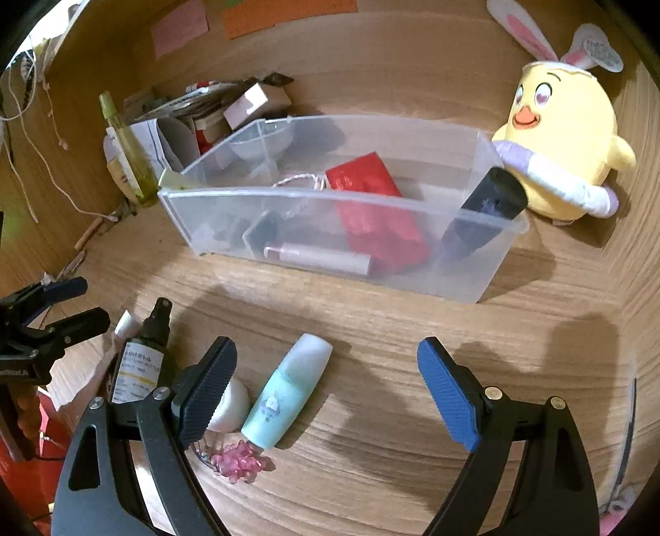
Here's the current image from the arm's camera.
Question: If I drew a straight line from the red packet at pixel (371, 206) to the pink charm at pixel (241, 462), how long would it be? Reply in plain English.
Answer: A straight line from the red packet at pixel (371, 206) to the pink charm at pixel (241, 462) would be 15.7 centimeters long.

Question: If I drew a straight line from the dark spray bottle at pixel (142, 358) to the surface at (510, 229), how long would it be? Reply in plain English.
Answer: A straight line from the dark spray bottle at pixel (142, 358) to the surface at (510, 229) would be 21.2 centimeters long.

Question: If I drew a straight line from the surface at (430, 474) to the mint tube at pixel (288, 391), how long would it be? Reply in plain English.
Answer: A straight line from the surface at (430, 474) to the mint tube at pixel (288, 391) would be 9.1 centimeters long.

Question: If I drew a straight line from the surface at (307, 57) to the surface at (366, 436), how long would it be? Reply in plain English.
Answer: A straight line from the surface at (307, 57) to the surface at (366, 436) would be 42.1 centimeters long.

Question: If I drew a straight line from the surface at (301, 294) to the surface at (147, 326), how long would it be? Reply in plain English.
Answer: A straight line from the surface at (301, 294) to the surface at (147, 326) would be 11.5 centimeters long.

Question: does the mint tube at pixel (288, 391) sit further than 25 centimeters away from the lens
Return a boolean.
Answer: False

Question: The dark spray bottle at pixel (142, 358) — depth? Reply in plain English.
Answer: The dark spray bottle at pixel (142, 358) has a depth from the camera of 11.6 centimeters.

